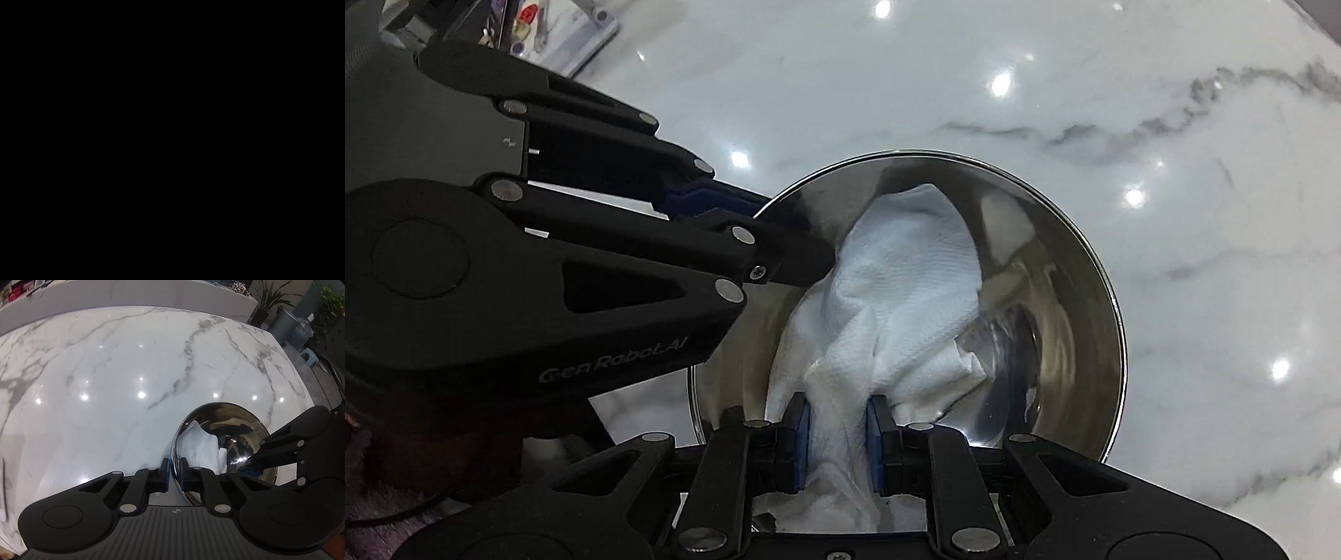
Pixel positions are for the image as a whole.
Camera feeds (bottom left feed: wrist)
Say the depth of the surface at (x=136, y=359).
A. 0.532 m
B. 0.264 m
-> B.
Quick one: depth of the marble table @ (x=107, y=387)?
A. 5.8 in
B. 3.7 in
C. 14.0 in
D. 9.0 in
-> D.
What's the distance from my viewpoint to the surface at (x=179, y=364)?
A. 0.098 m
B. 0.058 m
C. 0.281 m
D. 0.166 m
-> C.
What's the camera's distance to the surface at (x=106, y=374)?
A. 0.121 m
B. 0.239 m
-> B.
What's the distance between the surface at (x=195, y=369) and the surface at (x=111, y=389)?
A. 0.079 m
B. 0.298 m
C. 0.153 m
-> C.
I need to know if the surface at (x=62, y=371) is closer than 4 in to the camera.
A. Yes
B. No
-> B.
